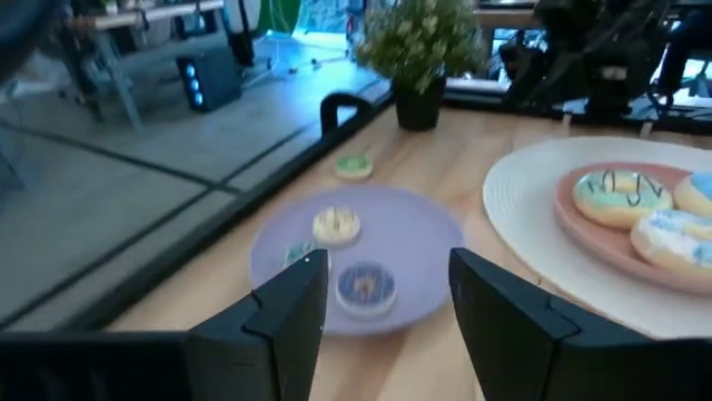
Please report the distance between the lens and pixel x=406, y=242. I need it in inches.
13.5 inches
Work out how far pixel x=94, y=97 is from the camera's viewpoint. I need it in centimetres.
275.2 centimetres
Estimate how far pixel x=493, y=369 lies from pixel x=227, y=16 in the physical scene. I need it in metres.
3.877 metres
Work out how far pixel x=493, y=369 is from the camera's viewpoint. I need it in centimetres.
7.9 centimetres
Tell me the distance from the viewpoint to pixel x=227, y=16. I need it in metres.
3.296 metres
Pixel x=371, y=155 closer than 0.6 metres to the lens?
yes
